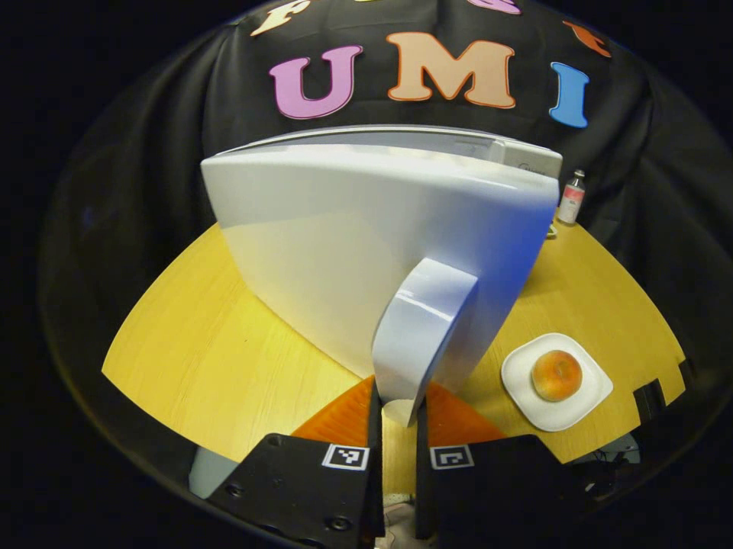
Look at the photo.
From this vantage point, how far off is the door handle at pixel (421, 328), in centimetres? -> 7.1 centimetres
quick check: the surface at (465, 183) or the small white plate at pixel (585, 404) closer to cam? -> The surface at (465, 183)
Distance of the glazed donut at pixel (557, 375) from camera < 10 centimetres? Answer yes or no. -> No
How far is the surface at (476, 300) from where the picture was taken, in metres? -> 0.085 metres
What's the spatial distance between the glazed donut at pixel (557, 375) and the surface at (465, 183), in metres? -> 0.261 metres
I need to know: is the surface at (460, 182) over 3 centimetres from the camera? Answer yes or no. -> Yes
